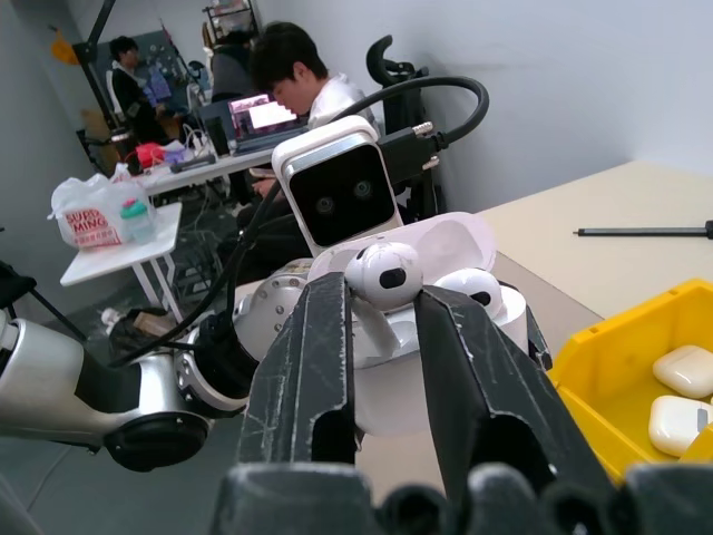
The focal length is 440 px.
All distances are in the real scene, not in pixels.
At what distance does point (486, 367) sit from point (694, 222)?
2.267ft

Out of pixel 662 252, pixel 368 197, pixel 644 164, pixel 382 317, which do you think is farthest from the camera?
pixel 644 164

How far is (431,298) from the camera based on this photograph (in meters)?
0.09

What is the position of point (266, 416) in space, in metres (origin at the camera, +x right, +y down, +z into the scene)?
(-0.011, 0.020, 0.059)

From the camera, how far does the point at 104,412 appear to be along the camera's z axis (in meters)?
0.28

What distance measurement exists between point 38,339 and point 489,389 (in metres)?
0.28

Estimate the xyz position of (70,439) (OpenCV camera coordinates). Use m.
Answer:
(-0.176, 0.109, 0.275)

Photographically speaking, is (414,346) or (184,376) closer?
(414,346)

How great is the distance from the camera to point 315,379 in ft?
0.20

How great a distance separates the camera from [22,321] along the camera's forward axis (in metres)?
0.26

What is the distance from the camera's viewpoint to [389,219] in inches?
7.93

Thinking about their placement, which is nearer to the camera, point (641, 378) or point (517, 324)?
point (517, 324)

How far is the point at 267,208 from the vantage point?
0.762 ft

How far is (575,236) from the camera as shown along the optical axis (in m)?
0.62

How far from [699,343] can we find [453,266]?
1.197 feet

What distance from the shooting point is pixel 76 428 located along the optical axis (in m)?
0.27

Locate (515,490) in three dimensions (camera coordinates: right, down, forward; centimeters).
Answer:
(1.9, 2.6, 5.0)

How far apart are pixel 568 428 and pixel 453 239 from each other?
7.2 cm

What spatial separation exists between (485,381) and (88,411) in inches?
11.25

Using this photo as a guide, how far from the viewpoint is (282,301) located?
10.92 inches

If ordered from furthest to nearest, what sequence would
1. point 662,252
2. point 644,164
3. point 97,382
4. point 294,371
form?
point 644,164 > point 662,252 > point 97,382 > point 294,371

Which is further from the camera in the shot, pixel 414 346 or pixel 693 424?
pixel 693 424

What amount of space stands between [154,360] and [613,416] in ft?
1.16
